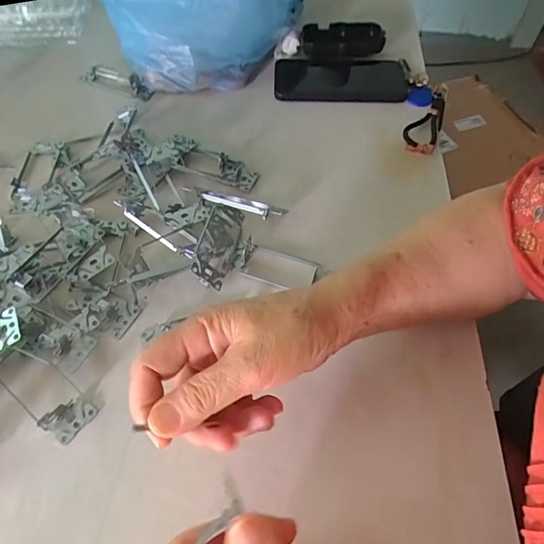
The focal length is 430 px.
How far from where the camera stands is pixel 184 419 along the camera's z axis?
0.240 metres

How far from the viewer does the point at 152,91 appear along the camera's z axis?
0.554m

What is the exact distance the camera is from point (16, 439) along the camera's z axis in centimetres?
32.5

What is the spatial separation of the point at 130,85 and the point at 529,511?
0.572m

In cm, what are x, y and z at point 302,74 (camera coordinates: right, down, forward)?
(4.5, -28.9, 63.0)

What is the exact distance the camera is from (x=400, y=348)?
13.79 inches

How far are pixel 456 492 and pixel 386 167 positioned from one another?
1.089ft

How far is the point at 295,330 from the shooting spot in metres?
0.254

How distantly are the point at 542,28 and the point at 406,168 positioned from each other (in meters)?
1.490

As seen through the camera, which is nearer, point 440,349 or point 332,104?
point 440,349

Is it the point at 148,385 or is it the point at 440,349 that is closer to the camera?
the point at 148,385

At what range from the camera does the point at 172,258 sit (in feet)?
1.320

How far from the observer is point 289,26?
1.853ft

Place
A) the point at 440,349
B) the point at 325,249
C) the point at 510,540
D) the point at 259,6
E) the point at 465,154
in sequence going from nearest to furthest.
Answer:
1. the point at 510,540
2. the point at 440,349
3. the point at 325,249
4. the point at 259,6
5. the point at 465,154

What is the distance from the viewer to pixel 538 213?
1.055ft

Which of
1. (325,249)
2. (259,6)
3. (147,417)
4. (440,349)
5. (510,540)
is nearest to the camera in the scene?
(147,417)

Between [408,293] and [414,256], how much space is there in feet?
0.095

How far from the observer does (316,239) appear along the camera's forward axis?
0.434m

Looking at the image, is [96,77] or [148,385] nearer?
[148,385]

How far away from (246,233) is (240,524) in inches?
10.76

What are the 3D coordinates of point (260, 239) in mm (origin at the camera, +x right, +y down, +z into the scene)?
(-12, -32, 422)

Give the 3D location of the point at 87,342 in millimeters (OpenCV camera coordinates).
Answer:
(-152, 58, 354)

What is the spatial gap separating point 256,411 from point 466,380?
0.618 ft
